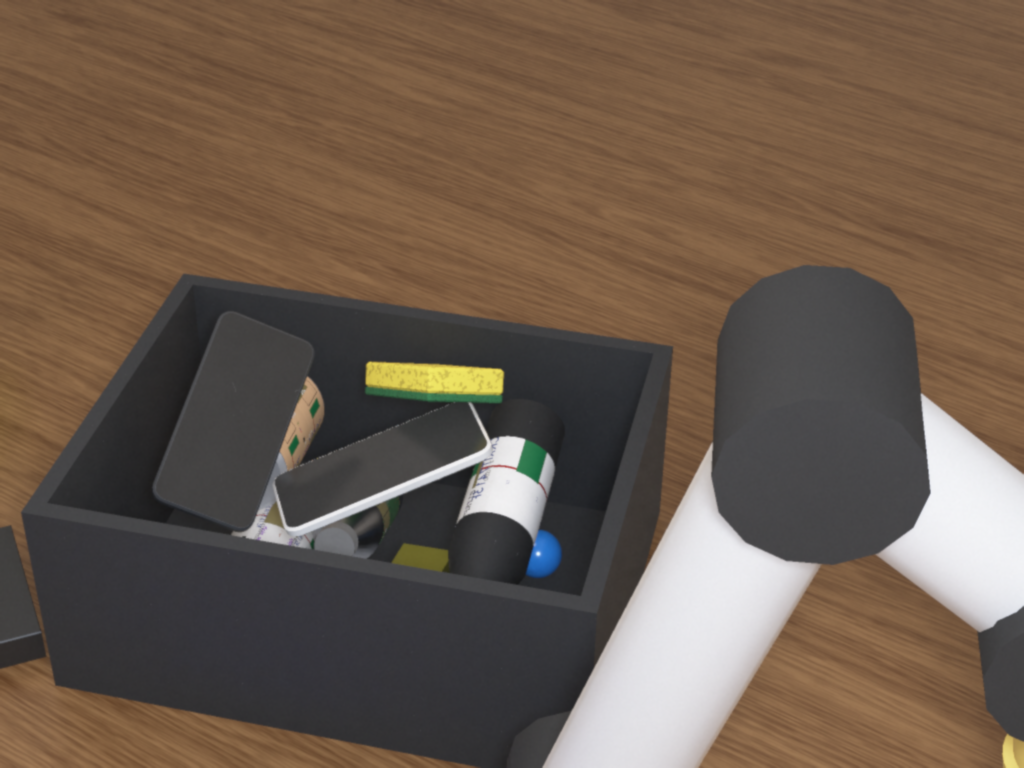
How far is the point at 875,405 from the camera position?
85.0 centimetres

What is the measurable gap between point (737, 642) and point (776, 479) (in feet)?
0.426

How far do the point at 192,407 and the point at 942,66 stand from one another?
45.38 inches

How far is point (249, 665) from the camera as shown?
4.254 feet

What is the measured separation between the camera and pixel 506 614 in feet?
3.960

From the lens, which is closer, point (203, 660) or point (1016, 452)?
point (203, 660)

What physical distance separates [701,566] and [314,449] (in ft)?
2.163

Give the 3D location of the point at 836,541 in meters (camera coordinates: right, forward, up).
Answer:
(0.157, 0.896, -0.076)

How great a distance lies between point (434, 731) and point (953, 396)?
2.036ft

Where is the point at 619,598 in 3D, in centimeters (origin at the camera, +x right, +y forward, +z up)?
(7.6, 131.1, -15.2)

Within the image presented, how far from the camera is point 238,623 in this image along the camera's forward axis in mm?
1273

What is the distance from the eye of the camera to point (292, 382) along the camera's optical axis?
1.388 m

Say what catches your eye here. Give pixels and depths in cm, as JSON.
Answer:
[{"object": "sponge", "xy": [434, 382], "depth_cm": 134.0}, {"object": "bottle", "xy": [507, 493], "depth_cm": 136.7}]

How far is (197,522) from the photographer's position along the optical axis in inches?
59.10

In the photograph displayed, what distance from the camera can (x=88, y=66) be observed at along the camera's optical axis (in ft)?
6.976

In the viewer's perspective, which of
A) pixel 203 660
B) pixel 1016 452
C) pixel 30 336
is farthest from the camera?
pixel 30 336

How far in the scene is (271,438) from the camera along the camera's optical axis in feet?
4.485

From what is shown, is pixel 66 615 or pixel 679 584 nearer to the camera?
pixel 679 584
